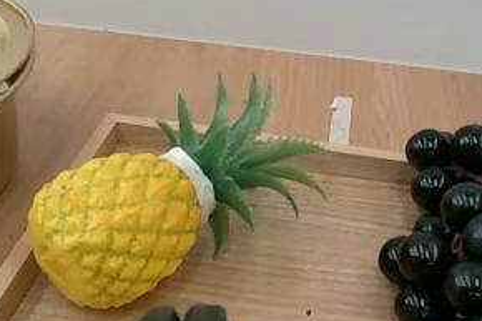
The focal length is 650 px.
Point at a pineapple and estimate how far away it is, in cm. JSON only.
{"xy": [115, 222], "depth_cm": 23.4}
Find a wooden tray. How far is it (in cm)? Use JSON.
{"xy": [304, 291], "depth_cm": 28.0}
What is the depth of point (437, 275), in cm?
25.0
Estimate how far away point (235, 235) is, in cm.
30.8
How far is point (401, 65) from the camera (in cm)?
47.3
